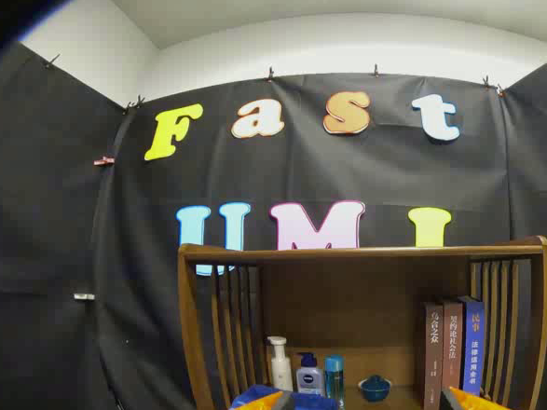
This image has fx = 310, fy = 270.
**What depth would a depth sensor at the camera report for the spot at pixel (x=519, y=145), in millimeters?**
986 millimetres.

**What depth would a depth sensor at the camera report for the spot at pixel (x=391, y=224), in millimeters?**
1050 millimetres.

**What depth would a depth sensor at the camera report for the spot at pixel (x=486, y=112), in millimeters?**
1144 millimetres.

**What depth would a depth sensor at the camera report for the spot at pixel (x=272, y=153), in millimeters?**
1264 millimetres.

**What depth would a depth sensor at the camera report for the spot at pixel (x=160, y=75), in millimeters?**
1743 millimetres.

